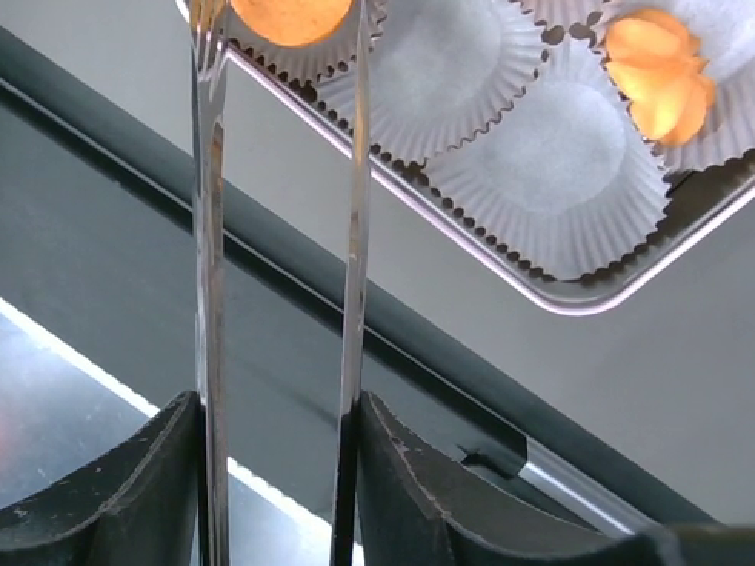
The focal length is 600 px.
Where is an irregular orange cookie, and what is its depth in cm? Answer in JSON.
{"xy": [658, 74], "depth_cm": 17.2}
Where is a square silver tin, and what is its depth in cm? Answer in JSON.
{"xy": [571, 303], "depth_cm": 19.9}
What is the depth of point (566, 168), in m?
0.219
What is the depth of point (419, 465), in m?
0.096
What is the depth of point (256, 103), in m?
0.262
